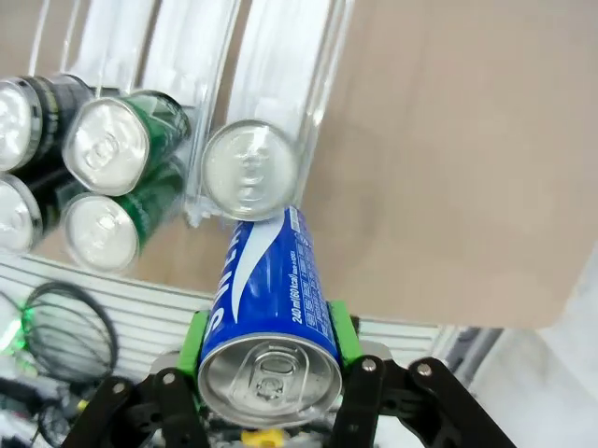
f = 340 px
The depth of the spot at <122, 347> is fifty-six centimetres.
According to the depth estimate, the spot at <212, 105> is twenty-seven centimetres from the camera.
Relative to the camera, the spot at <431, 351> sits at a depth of sixty-two centimetres.
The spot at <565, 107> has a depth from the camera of thirty centimetres.
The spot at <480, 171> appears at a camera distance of thirty-three centimetres.
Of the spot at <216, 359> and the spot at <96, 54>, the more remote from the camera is the spot at <96, 54>.
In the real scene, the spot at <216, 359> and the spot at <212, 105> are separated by twenty-three centimetres, point to point.
